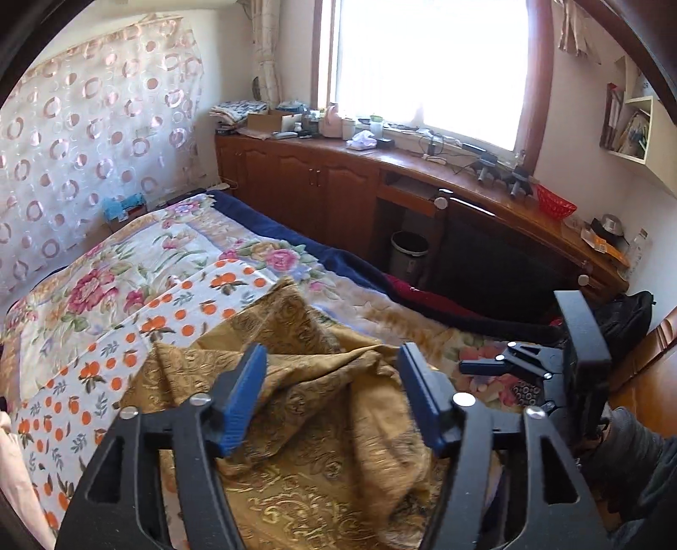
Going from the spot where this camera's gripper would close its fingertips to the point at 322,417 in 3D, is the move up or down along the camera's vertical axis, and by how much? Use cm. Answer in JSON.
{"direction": "down", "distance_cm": 9.6}

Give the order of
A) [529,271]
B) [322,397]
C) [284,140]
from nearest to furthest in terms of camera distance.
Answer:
[322,397] < [529,271] < [284,140]

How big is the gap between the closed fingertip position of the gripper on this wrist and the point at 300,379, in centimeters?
10.7

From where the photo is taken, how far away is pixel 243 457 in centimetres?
19.3

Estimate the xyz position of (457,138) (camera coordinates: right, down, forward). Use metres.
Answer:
(0.709, -0.827, 1.186)

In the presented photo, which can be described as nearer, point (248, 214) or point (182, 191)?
point (248, 214)

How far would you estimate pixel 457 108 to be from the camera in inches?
43.02

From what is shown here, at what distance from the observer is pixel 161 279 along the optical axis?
2.417ft

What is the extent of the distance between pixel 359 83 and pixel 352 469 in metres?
1.875

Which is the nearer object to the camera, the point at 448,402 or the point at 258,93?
the point at 448,402

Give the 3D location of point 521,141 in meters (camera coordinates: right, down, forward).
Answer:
(0.969, -0.734, 0.926)

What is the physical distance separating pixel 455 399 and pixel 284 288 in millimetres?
283

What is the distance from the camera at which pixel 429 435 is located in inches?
2.81

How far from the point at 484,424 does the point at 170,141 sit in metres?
2.122

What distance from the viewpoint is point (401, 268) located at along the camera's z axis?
1318 millimetres

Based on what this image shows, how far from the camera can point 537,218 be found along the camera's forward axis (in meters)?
0.822

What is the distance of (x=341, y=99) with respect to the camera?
1.477m

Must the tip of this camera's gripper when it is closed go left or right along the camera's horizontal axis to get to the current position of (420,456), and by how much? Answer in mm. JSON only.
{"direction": "right", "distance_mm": 76}

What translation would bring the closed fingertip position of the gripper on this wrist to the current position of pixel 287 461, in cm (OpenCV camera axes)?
(-4.1, 12.9, 7.0)

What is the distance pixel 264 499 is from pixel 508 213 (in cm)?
111.9

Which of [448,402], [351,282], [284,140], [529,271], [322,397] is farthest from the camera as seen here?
[284,140]

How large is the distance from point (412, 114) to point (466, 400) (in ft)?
5.401

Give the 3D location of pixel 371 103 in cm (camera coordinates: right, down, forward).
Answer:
(25.4, -115.4, 136.9)

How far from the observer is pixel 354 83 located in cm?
135.5

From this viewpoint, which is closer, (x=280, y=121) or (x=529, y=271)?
(x=529, y=271)

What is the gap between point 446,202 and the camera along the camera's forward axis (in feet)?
1.794

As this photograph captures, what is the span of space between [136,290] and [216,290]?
1.836ft
